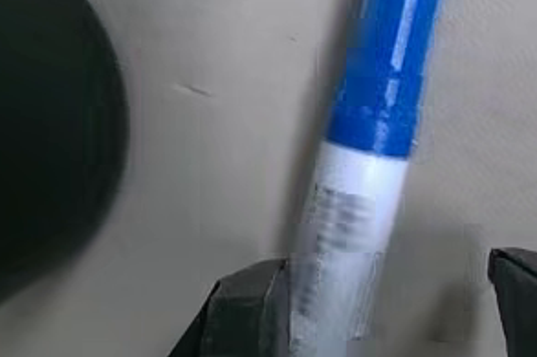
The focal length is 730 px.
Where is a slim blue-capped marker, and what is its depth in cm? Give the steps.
Pixel: (360, 174)
Opposite edges: (299, 236), (381, 256)
Span in pixels = sqrt((381 - 299)^2 + (256 - 236)^2) = 84 px
Actual span ≈ 1.3 cm
Distance from the camera = focal length * actual span / span in pixels = 730 * 1.3 / 84 = 11.3 cm
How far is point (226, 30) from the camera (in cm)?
11.5
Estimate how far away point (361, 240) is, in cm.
11.0
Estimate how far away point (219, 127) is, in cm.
11.9
